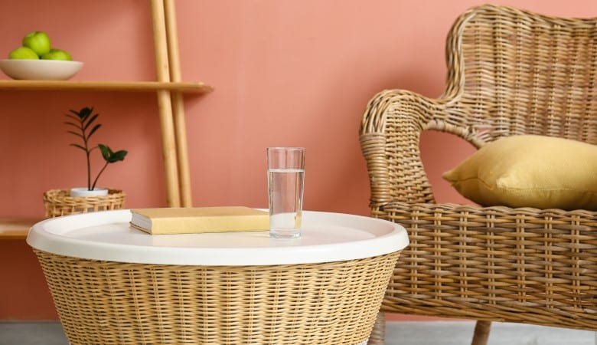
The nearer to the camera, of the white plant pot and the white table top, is the white table top.
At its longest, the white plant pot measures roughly 0.09 m.
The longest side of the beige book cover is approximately 0.23 m.
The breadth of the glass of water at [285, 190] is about 0.06 m.
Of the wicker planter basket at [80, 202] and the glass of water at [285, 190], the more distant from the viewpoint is the wicker planter basket.
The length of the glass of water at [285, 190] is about 0.15 m.
